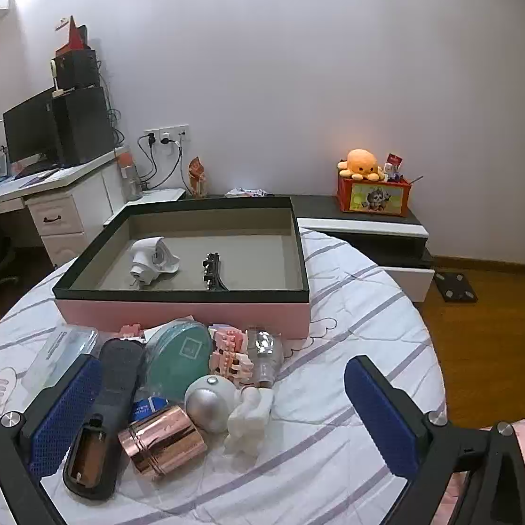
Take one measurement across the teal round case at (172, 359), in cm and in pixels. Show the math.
Real size ≈ 5.1 cm
Opposite edges: (147, 355), (208, 365)
Size in pixels = sqrt((208 - 147)^2 + (365 - 355)^2) = 62 px
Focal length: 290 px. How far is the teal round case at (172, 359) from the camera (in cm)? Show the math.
Depth = focal length * real size / size in pixels = 290 * 5.1 / 62 = 23.9 cm
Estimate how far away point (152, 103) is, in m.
1.263
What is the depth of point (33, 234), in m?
1.963
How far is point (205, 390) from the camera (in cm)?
19.6
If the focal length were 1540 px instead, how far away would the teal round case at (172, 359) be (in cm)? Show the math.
Depth = focal length * real size / size in pixels = 1540 * 5.1 / 62 = 126.7 cm
